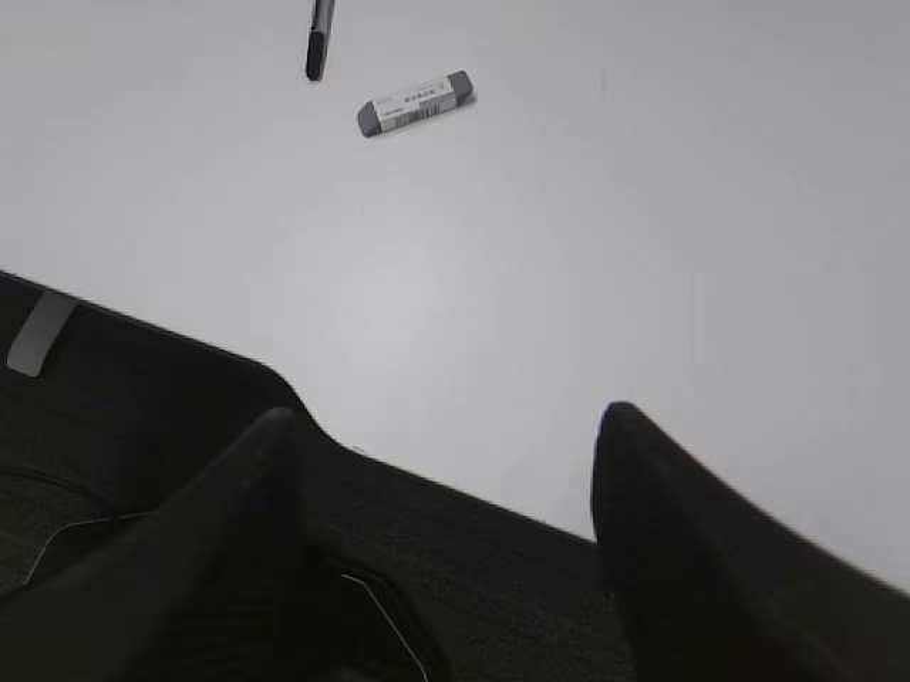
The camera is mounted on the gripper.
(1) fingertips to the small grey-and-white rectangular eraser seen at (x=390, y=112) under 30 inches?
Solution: yep
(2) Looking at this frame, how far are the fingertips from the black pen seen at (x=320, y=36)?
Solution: 340 millimetres
